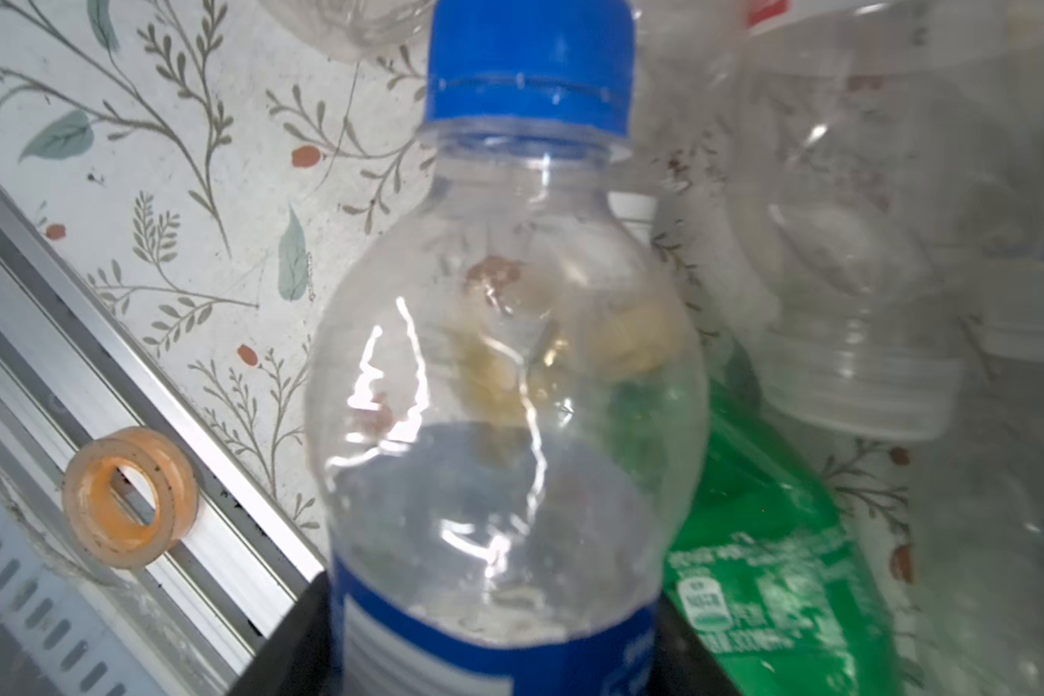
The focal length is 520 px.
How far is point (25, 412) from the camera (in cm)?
20.8
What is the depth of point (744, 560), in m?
0.132
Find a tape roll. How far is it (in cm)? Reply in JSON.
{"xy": [123, 541], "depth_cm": 19.8}
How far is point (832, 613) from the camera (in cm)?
12.5
